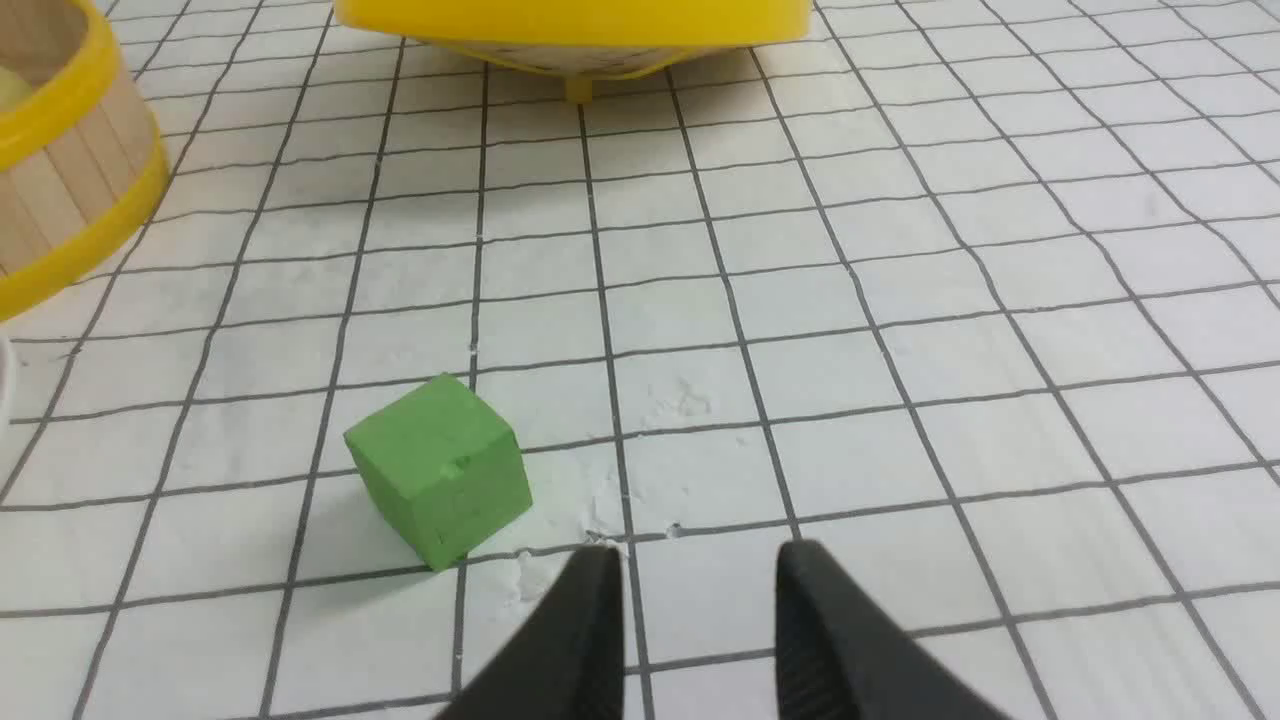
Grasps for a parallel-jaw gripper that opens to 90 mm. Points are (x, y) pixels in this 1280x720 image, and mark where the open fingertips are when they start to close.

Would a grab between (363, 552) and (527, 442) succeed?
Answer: Yes

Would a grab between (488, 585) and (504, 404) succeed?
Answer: Yes

